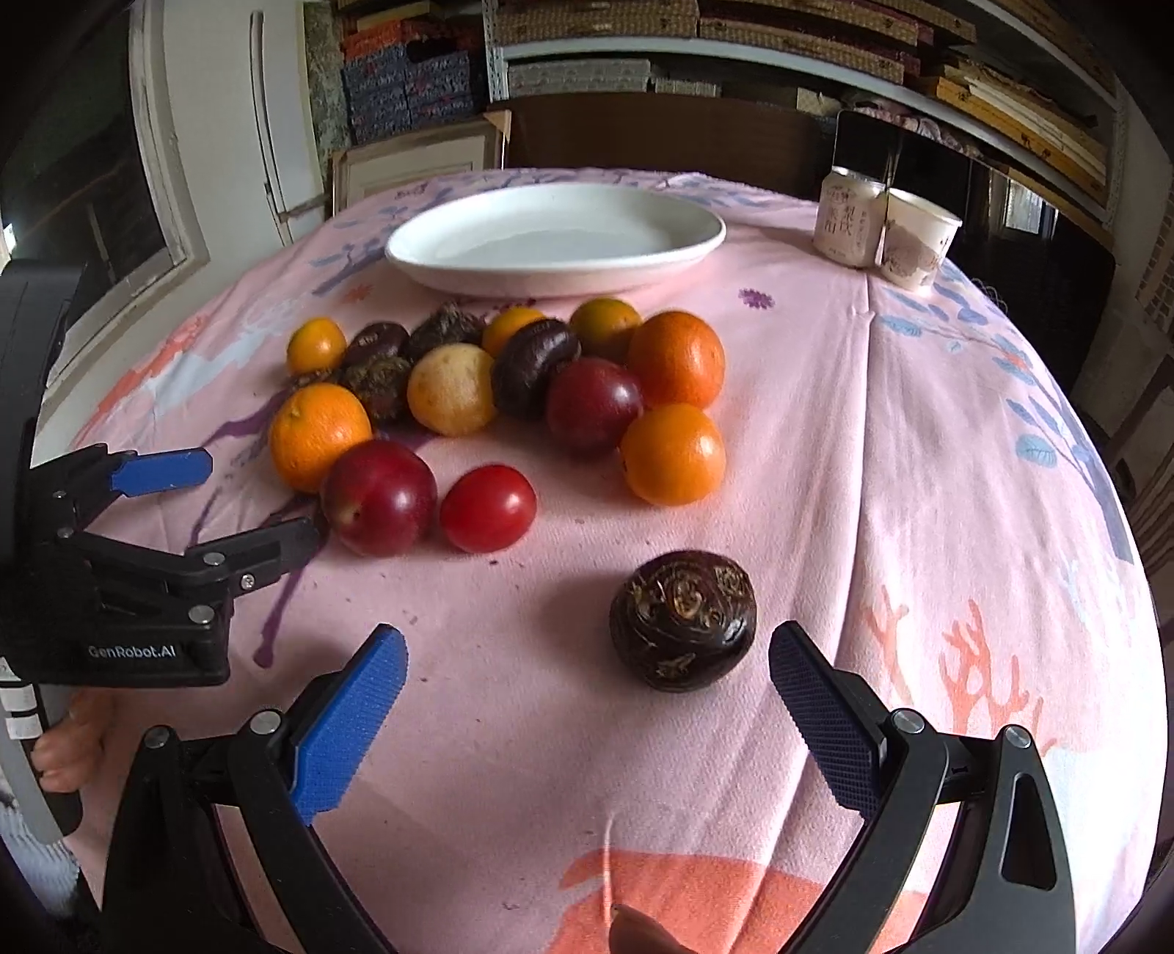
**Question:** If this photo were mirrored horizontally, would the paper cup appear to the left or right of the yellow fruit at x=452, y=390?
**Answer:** Left

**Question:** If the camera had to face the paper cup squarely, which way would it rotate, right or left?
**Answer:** Right

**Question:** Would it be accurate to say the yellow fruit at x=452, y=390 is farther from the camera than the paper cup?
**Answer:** No

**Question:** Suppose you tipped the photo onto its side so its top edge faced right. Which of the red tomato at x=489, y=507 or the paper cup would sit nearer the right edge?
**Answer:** The paper cup

